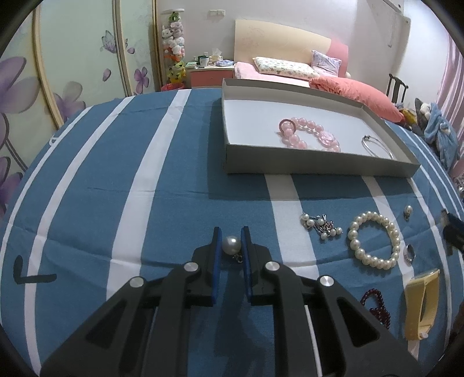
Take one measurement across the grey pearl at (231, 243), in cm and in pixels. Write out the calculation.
Actual size ≈ 1.3 cm
Endpoints: (231, 235), (231, 255)
Apparent size = 255 − 235 = 20 px
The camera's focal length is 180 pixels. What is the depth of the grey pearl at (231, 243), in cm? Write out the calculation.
Distance = focal length × actual size ÷ apparent size = 180 × 1.3 ÷ 20 = 11.7 cm
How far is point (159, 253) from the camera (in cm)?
11.7
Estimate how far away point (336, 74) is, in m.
1.560
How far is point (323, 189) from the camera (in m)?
0.163
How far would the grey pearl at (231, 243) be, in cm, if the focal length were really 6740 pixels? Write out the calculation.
Distance = focal length × actual size ÷ apparent size = 6740 × 1.3 ÷ 20 = 438.1 cm
